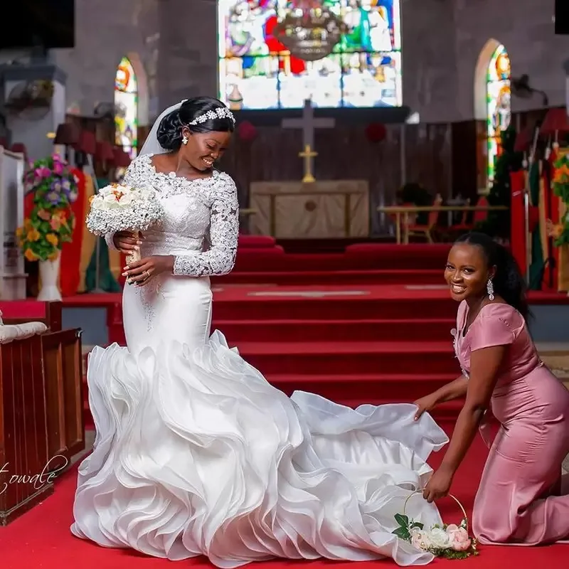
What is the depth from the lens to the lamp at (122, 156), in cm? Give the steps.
Edge pixels: (116, 145), (116, 167)
Actual size parallel to the image plane ~ 31.6 cm
Size in the image = 167 - 145 = 22 px
Focal length ~ 860 px
Distance = focal length * actual size / size in the image = 860 * 31.6 / 22 = 1235.3 cm
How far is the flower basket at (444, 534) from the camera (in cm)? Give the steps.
Edge pixels: (392, 532), (469, 532)
Actual size parallel to the image plane ~ 26.8 cm
Size in the image = 469 - 392 = 77 px
Distance = focal length * actual size / size in the image = 860 * 26.8 / 77 = 299.3 cm
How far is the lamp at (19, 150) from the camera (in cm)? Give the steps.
Edge pixels: (9, 147), (27, 160)
Actual size parallel to the image plane ~ 32.0 cm
Size in the image = sqrt((27 - 9)**2 + (160 - 147)**2) = 22 px
Distance = focal length * actual size / size in the image = 860 * 32.0 / 22 = 1250.9 cm
